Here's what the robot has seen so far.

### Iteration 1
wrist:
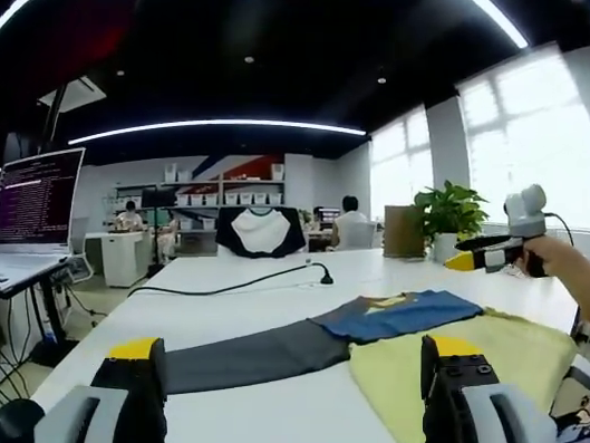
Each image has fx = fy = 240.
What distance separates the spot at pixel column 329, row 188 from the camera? It's 5.57 m away.
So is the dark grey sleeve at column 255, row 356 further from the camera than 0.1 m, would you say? Yes.
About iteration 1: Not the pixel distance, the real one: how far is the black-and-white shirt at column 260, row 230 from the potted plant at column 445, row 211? Roughly 0.94 m in a straight line.
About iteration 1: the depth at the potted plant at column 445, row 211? Approximately 0.88 m.

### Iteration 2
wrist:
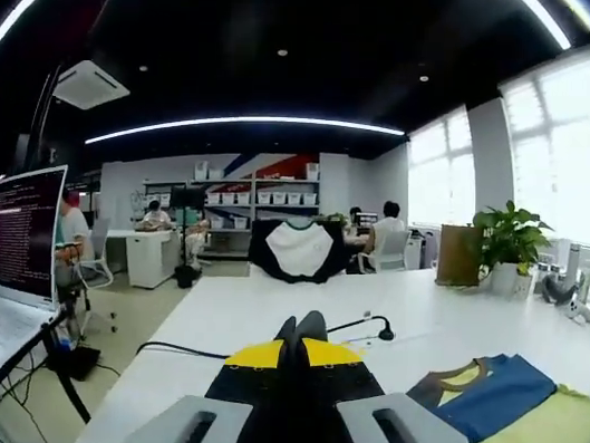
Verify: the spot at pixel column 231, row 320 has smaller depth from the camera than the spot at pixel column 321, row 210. Yes.
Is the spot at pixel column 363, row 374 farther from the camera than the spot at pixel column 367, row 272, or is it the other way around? The spot at pixel column 367, row 272 is the farther one.

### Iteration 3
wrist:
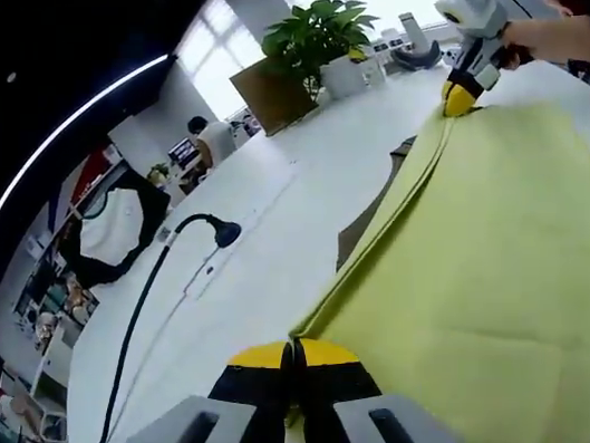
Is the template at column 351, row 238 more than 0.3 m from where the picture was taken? No.
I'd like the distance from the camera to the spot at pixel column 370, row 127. 0.33 m, roughly.
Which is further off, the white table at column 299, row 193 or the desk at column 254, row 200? The desk is deeper.

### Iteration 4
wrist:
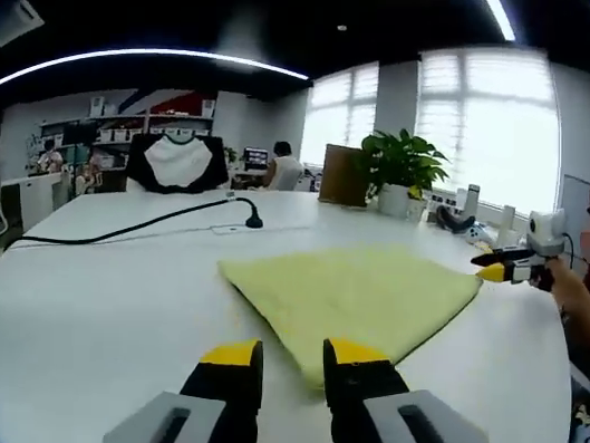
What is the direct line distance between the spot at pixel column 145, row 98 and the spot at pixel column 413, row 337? It's about 5.67 m.
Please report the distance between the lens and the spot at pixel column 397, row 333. Close to 0.18 m.
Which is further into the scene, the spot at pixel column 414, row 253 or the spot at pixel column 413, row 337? The spot at pixel column 414, row 253 is further.
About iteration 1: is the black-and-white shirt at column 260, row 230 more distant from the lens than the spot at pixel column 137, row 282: No.
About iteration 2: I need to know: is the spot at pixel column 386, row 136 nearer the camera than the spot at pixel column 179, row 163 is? Yes.
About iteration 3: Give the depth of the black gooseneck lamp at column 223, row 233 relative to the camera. 0.28 m, roughly.
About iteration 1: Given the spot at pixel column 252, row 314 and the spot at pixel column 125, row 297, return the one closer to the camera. That's the spot at pixel column 252, row 314.
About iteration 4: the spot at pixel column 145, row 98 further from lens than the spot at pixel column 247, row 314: Yes.
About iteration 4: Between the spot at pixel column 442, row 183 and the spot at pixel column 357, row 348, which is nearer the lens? That would be the spot at pixel column 357, row 348.
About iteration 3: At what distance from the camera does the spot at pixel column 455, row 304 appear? It's roughly 0.08 m from the lens.
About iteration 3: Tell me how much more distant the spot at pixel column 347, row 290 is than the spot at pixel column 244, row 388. The gap is 0.06 m.
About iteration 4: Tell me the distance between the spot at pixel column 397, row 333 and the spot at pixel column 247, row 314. Estimated: 0.14 m.
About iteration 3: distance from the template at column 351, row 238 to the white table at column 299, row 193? It's about 0.13 m.
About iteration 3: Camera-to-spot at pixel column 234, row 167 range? Approximately 0.66 m.
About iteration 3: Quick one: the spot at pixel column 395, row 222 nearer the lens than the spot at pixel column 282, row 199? Yes.
